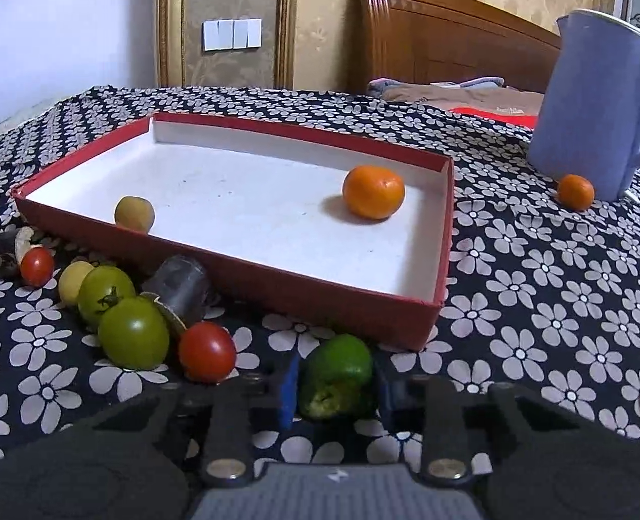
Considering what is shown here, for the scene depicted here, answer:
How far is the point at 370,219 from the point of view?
0.897 feet

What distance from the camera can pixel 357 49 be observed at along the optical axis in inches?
45.11

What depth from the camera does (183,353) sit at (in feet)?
0.511

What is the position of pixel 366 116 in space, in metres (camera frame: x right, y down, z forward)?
(0.064, -0.206, 0.509)

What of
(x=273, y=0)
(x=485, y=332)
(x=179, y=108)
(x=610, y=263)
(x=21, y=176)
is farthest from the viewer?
(x=273, y=0)

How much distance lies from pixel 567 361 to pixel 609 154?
32.7 cm

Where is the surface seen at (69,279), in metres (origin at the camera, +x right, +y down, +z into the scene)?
(-0.147, 0.011, 0.185)

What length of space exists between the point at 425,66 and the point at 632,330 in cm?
129.6

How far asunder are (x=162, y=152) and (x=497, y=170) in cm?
37.3

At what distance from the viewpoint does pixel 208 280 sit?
0.609ft

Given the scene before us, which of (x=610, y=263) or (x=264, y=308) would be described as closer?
(x=264, y=308)

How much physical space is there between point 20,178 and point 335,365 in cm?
44.4

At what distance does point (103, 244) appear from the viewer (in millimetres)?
213

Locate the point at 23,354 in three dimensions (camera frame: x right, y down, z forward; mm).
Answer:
(-156, 48, 148)

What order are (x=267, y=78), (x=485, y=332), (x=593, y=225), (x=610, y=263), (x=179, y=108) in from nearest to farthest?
(x=485, y=332), (x=610, y=263), (x=593, y=225), (x=179, y=108), (x=267, y=78)

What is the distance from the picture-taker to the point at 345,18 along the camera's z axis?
110.3 centimetres

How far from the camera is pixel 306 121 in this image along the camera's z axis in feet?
1.573

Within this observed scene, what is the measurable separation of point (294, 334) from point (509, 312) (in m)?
0.127

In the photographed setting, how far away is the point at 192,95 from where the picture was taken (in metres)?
0.612

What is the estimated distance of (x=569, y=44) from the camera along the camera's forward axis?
338 millimetres

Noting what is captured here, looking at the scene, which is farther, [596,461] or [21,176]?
[21,176]

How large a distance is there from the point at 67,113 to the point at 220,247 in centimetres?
59.9

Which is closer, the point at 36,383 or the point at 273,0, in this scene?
the point at 36,383
